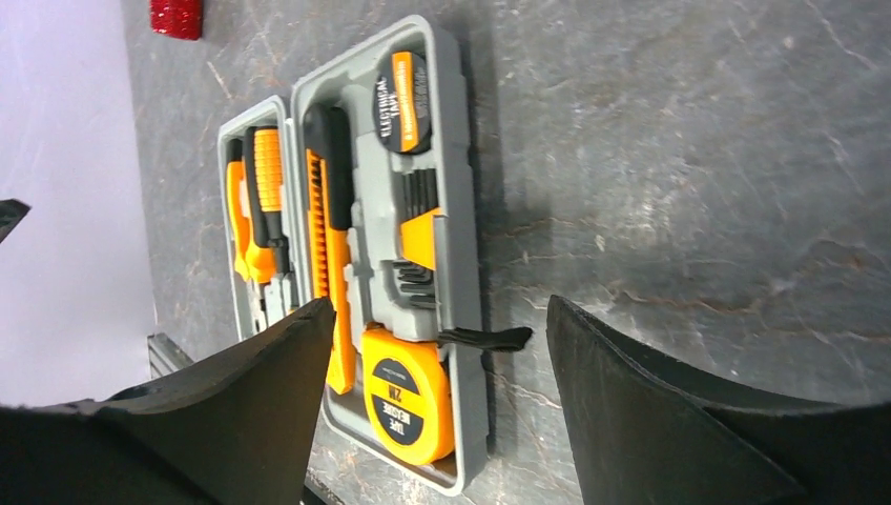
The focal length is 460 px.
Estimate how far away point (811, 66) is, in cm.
11.2
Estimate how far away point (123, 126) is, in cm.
70.6
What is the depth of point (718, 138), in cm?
12.8
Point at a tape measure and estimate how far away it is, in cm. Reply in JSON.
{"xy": [407, 381], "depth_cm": 20.2}
